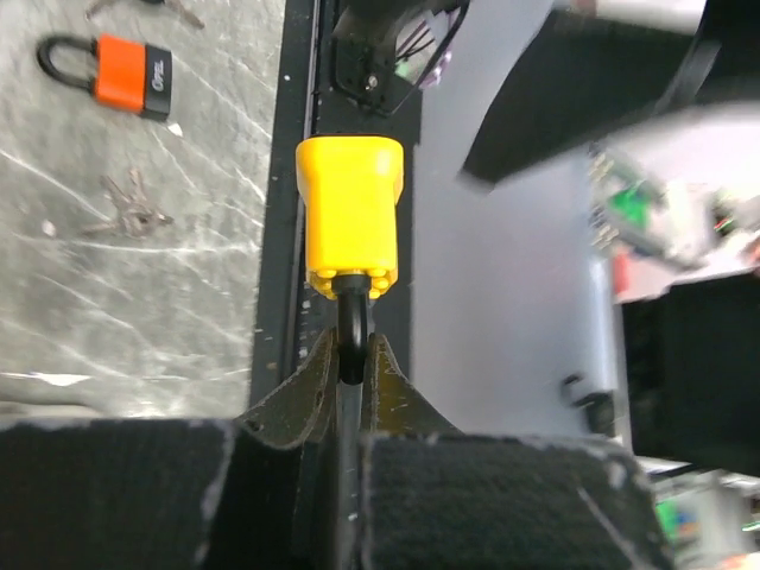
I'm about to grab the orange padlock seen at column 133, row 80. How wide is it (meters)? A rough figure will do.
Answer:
It measures about 0.04 meters.
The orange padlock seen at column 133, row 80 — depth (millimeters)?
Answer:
It's about 288 millimeters away.
